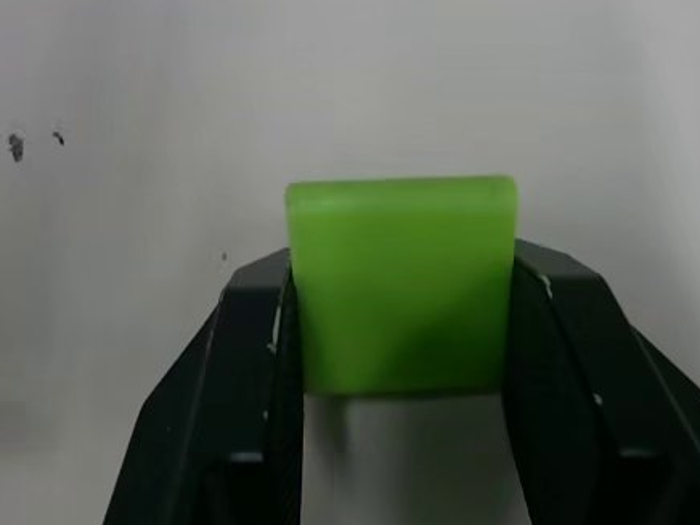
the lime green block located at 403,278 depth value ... 8 cm
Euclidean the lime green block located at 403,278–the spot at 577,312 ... 2 cm
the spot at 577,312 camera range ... 7 cm
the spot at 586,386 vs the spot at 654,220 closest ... the spot at 586,386
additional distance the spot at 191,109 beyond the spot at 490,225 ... 5 cm
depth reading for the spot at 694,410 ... 6 cm
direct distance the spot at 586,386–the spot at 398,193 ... 3 cm
